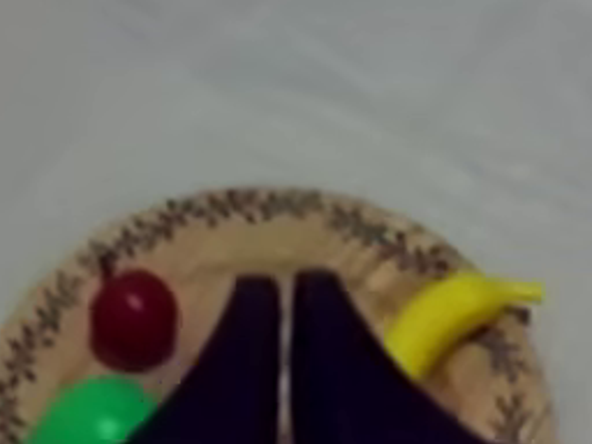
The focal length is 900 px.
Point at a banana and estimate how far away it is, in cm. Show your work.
Position in the image: (456, 317)
Endpoints: (439, 282), (475, 333)
Span in pixels = sqrt((475 - 439)**2 + (333 - 282)**2) = 62 px
Real span ~ 3.6 cm
Depth = focal length * real span / span in pixels = 900 * 3.6 / 62 = 52.3 cm
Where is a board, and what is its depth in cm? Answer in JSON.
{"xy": [260, 206], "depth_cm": 58.7}
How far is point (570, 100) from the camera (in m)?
0.62
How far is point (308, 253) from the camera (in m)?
0.56
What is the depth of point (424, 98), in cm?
63.7
